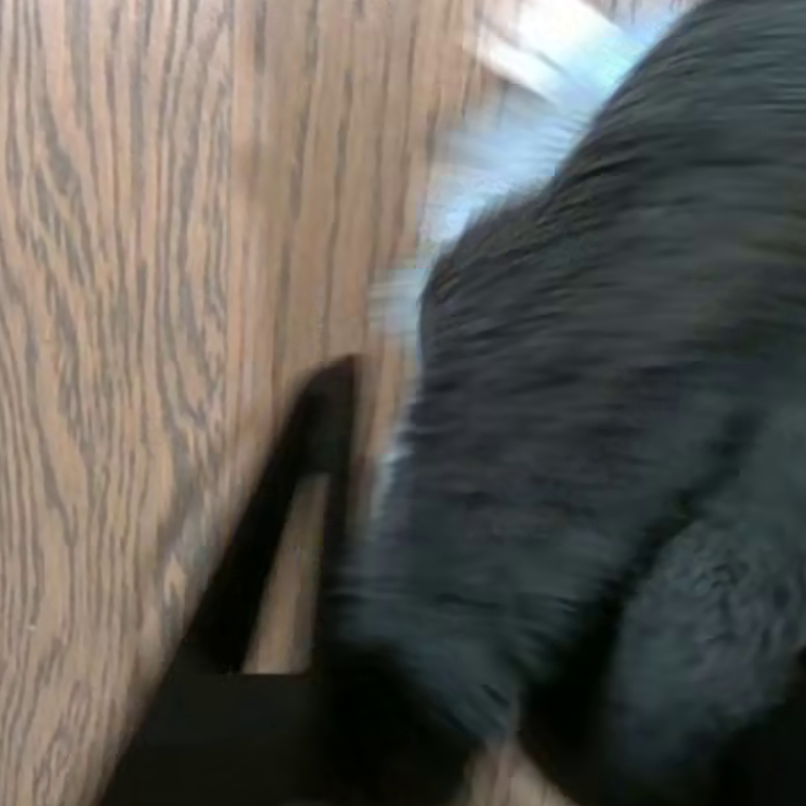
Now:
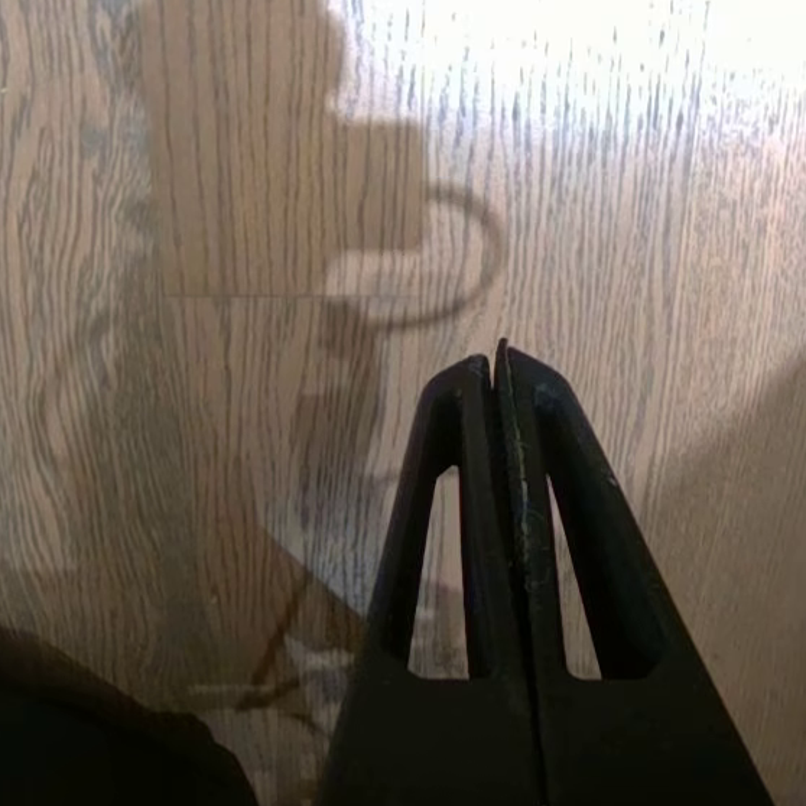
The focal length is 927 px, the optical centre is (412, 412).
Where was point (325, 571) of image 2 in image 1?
out of view
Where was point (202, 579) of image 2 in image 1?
out of view
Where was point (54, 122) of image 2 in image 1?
[94, 673]
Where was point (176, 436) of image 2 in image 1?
out of view
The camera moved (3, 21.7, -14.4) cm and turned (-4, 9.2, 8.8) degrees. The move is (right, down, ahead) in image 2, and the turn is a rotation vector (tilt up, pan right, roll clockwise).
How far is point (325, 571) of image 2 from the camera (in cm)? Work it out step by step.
Same point in image 1: out of view, so can't triangulate
Depth: about 52.8 cm
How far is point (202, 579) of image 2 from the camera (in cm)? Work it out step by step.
Same point in image 1: out of view, so can't triangulate
Depth: about 53.0 cm
